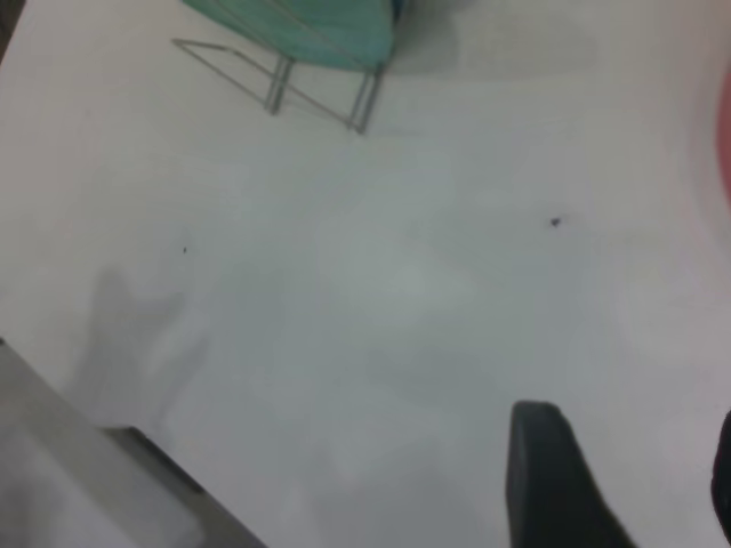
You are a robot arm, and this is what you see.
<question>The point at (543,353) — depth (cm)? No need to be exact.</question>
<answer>The distance from the camera to the point at (543,353) is 34 cm.</answer>
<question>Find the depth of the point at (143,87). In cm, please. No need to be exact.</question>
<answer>Along the camera's viewing axis, the point at (143,87) is 58 cm out.</answer>
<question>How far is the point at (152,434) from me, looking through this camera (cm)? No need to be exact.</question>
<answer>Along the camera's viewing axis, the point at (152,434) is 50 cm out.</answer>
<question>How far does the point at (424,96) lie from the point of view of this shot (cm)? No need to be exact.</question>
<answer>The estimated depth of the point at (424,96) from the camera is 41 cm.</answer>
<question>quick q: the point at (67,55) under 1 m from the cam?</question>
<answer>yes</answer>
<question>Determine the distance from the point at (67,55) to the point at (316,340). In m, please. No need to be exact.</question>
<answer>Measured in 3D, the distance from the point at (67,55) to the point at (316,340) is 0.43 m.</answer>
